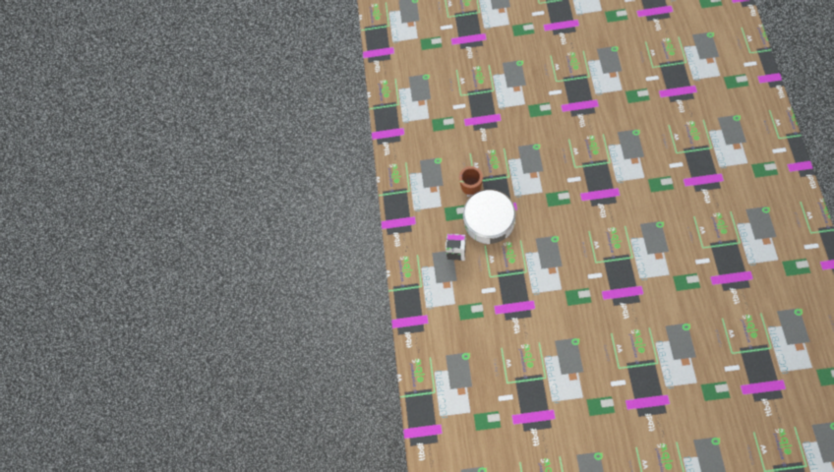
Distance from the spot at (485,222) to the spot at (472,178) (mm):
101
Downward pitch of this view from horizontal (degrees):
69
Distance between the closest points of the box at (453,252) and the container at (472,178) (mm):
91
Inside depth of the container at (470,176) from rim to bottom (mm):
34
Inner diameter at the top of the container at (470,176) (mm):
31
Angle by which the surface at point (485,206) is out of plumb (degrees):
90
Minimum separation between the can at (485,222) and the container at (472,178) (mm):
9
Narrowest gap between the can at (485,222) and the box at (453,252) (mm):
18
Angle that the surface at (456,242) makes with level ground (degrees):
0
